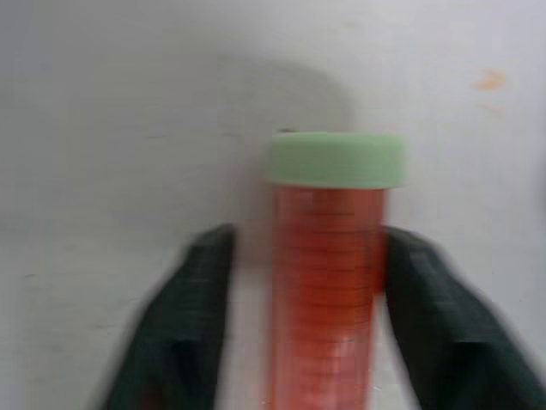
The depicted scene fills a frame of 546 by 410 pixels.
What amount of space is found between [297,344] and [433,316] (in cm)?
3.9

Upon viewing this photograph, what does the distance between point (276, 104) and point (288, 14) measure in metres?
0.03

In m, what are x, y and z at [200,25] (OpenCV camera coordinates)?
(-0.020, -0.049, 0.092)

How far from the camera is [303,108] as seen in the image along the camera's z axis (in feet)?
0.32

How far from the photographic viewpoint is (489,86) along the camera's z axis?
4.07 inches

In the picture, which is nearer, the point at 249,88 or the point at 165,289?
the point at 165,289

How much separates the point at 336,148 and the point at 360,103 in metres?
0.03

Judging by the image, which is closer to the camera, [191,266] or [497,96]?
[191,266]

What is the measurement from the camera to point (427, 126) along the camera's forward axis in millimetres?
102

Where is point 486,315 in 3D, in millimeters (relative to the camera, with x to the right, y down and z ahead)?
(41, 21, 64)

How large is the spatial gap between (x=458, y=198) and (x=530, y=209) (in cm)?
2.8

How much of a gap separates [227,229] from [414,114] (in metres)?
0.07

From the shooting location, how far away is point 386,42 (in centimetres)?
9.8

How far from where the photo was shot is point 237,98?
3.82 inches

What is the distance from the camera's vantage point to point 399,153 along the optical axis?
93 millimetres

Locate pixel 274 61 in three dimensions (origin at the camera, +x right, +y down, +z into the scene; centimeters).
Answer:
(0.0, -4.1, 9.6)

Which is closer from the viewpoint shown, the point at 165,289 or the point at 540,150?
the point at 165,289

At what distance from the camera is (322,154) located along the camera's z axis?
80 millimetres

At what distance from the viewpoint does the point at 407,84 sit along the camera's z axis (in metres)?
0.10

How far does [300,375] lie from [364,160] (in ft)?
0.20

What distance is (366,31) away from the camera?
0.10 metres
